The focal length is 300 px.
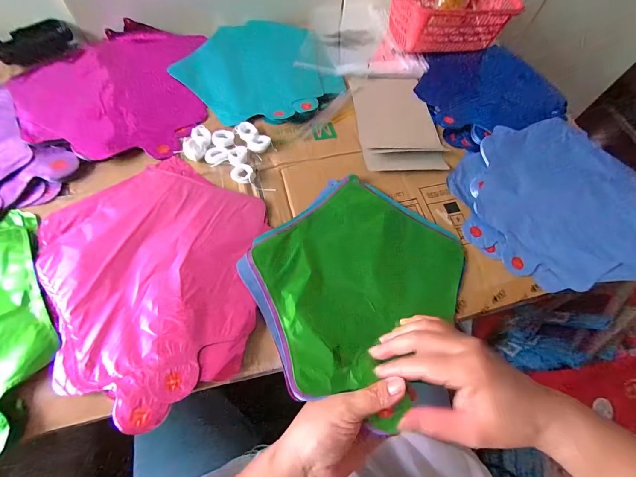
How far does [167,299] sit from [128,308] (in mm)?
38

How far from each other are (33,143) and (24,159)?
0.082 feet

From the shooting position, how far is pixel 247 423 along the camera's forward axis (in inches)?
19.75

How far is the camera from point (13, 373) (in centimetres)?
26.5

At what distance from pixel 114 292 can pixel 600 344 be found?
72.9 cm

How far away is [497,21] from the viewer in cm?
50.8

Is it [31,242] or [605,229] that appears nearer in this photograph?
[31,242]

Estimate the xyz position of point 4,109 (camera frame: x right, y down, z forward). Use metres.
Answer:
(-0.434, -0.179, 0.410)

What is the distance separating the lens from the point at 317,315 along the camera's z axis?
0.310 meters

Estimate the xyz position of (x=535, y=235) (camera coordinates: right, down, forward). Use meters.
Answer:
(0.277, -0.004, 0.376)

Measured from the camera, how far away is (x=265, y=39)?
51.1 centimetres

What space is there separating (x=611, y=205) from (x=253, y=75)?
0.553 meters

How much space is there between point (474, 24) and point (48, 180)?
67.1 centimetres

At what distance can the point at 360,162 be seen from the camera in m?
0.403

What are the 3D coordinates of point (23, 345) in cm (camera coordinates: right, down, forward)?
(-27.5, 10.0, 27.5)

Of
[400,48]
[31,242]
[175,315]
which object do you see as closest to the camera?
[175,315]

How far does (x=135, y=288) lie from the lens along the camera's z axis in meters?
0.306

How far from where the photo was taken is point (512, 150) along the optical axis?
16.72 inches

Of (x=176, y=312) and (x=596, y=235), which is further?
(x=596, y=235)

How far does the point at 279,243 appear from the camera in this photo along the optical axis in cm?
34.0

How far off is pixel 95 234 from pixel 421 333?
0.360 metres

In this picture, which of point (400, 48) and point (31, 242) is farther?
point (400, 48)

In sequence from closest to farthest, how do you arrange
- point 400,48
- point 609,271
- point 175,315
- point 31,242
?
point 175,315 < point 31,242 < point 609,271 < point 400,48
